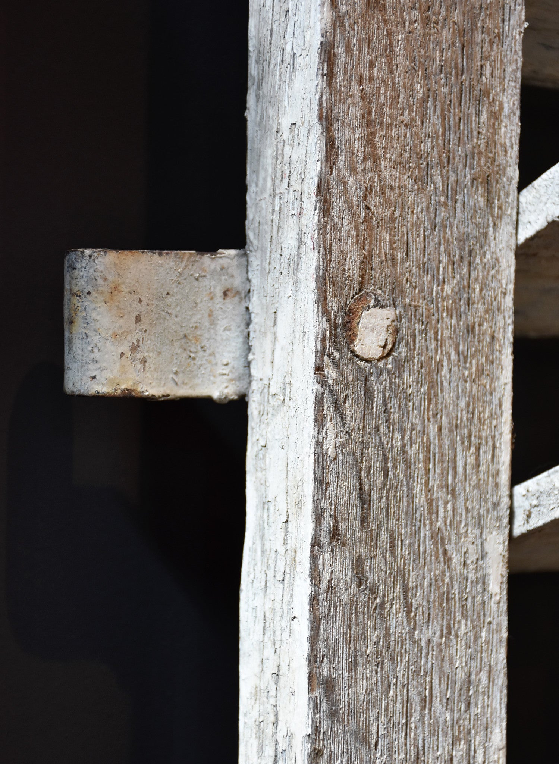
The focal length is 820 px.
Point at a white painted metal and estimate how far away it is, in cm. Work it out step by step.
Pixel: (156, 324)
Opposite edges: (64, 319), (246, 328)
Apparent size = √((246 − 64)² + (328 − 319)²) = 182 px
Physical size ≈ 3.5 cm
Distance = focal length × physical size ÷ apparent size = 820 × 3.5 ÷ 182 = 15.8 cm
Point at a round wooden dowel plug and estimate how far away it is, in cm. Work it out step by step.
Pixel: (370, 325)
Opposite edges: (369, 290), (373, 360)
Apparent size = √((373 − 369)² + (360 − 290)²) = 70 px
Physical size ≈ 1.3 cm
Distance = focal length × physical size ÷ apparent size = 820 × 1.3 ÷ 70 = 15.2 cm
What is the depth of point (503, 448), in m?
0.16
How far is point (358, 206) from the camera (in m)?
0.15
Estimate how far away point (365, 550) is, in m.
0.15
